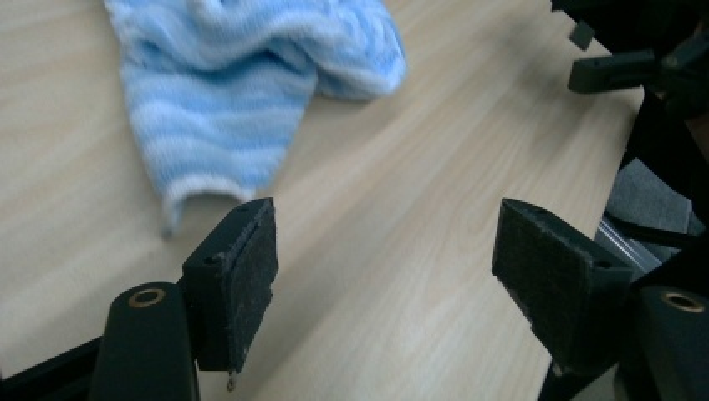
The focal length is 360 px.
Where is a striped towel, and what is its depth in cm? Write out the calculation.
Location: (241, 92)
Edges: (128, 118), (403, 61)
Size in pixels = sqrt((403 - 128)**2 + (118 - 61)**2) = 281 px
Actual size ~ 14.0 cm
Distance = focal length * actual size / size in pixels = 360 * 14.0 / 281 = 17.9 cm
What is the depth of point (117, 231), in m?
0.140
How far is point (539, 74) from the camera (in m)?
0.303
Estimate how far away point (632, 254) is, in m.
1.229
